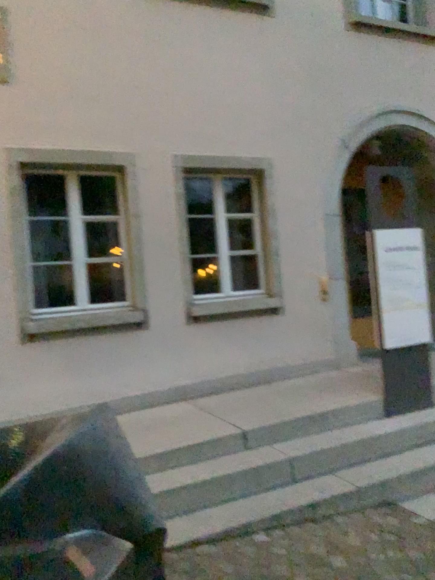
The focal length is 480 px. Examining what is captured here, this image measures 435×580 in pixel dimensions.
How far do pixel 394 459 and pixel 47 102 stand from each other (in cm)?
393

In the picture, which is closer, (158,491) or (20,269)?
(158,491)

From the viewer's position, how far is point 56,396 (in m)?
4.03

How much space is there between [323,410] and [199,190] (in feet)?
7.96

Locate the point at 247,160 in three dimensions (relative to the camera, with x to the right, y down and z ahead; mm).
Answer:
(307, -1237, 4867)

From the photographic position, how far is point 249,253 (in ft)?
16.3

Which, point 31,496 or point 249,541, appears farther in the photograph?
point 249,541

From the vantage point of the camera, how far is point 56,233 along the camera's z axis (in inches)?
171

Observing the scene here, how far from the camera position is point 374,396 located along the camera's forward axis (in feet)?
13.3

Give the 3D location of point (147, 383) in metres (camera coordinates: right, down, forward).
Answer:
(-0.62, 0.89, 4.35)

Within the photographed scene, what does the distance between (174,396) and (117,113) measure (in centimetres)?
262

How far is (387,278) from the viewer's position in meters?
3.85

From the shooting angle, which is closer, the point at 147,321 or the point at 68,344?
the point at 68,344

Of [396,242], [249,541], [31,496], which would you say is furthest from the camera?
[396,242]

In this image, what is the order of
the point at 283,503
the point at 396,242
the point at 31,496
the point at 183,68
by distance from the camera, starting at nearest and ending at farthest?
the point at 31,496, the point at 283,503, the point at 396,242, the point at 183,68

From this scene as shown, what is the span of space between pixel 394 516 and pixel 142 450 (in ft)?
5.30

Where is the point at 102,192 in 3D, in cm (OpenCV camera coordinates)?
(-107, -85, 452)

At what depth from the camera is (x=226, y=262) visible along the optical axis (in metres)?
4.91

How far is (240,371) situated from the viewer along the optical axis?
15.5 feet

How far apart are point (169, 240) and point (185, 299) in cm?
57

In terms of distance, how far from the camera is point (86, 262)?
4402 millimetres

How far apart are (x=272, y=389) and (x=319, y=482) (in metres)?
1.38

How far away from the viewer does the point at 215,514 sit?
2.77 metres
